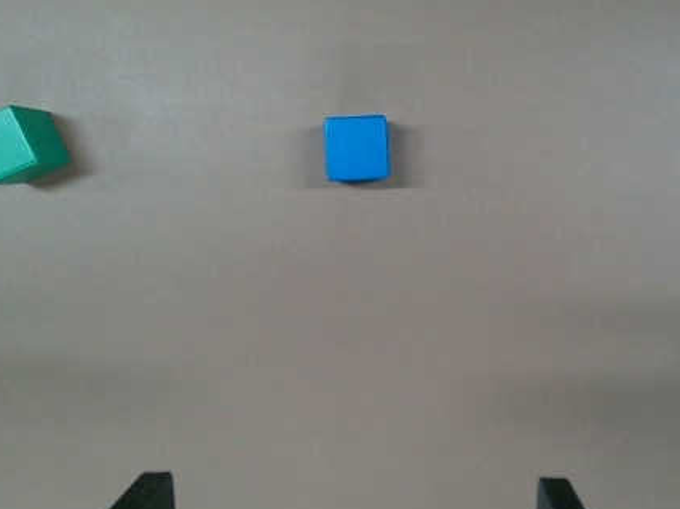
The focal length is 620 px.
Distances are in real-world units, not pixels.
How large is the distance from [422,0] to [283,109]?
0.149 meters

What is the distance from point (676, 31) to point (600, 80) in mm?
73

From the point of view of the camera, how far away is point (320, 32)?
1.740 feet

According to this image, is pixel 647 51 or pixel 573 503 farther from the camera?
pixel 647 51

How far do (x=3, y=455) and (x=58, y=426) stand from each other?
0.211 feet

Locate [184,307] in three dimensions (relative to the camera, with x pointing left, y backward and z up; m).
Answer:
(0.140, -0.580, -0.048)

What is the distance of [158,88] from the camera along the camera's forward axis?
55.5cm

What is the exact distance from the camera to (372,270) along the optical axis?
0.552 metres

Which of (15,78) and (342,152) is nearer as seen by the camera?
(342,152)

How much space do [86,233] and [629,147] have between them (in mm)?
486

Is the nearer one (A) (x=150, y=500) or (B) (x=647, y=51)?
(A) (x=150, y=500)

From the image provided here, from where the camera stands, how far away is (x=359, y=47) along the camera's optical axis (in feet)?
1.731

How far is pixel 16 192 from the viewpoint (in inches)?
23.05

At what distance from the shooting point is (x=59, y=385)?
0.607 m

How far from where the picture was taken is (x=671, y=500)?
54.4 centimetres

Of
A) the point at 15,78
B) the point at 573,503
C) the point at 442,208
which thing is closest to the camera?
the point at 573,503

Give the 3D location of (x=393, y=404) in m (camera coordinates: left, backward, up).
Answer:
(-0.050, -0.567, -0.139)

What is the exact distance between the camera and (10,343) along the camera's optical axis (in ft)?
1.992

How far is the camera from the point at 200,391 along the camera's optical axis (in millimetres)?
589

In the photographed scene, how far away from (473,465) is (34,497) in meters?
0.428

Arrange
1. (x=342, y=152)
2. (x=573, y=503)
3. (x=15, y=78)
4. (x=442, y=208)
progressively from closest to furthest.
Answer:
(x=573, y=503) → (x=342, y=152) → (x=442, y=208) → (x=15, y=78)

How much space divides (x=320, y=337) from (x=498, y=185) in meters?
0.210

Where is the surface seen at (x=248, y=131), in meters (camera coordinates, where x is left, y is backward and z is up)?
(0.078, -0.550, 0.107)
